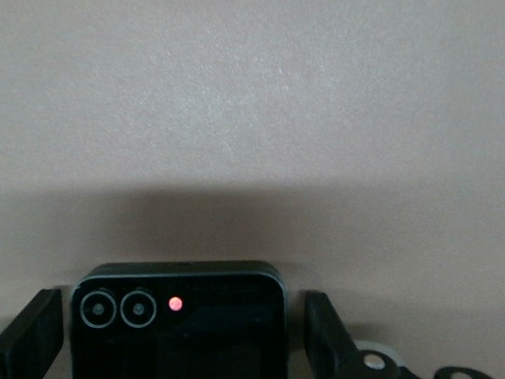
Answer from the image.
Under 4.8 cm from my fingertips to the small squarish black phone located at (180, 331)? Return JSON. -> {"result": true}
